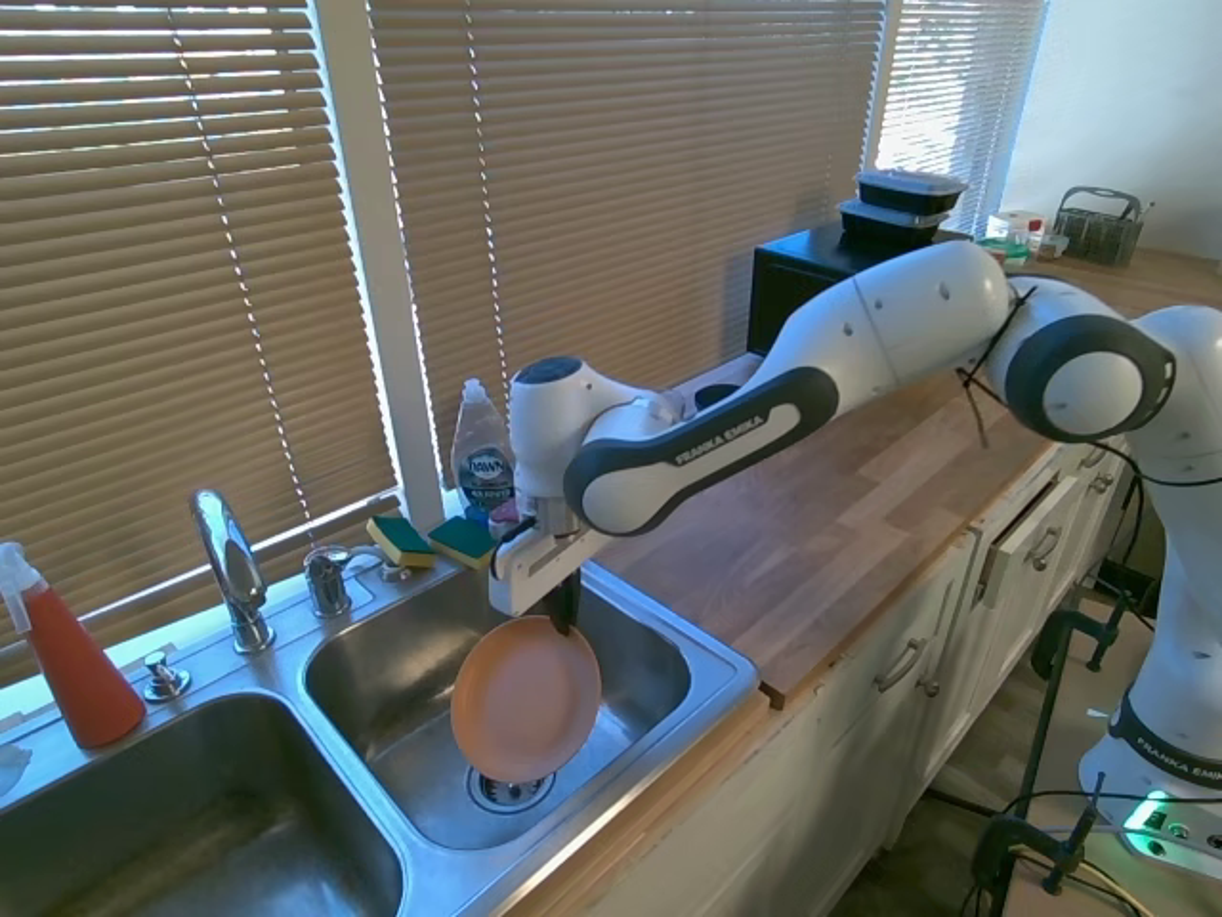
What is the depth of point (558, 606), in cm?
90.6
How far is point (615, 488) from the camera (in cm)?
68.2
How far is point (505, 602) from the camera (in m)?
0.82
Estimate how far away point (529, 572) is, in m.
0.82
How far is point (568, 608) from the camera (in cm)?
92.0
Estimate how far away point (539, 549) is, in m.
0.82
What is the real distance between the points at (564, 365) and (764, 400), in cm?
22.1
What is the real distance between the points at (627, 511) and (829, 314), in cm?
24.8
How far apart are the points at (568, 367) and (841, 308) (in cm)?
26.7
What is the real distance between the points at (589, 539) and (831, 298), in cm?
39.3
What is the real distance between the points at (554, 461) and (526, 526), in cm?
8.5
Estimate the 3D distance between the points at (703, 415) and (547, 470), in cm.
19.1
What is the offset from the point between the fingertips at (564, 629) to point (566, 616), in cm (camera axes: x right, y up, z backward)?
0.4, 2.2, 2.7
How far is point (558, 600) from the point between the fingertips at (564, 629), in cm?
6.7
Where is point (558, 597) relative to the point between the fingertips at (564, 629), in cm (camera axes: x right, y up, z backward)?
-0.3, 5.0, 5.3
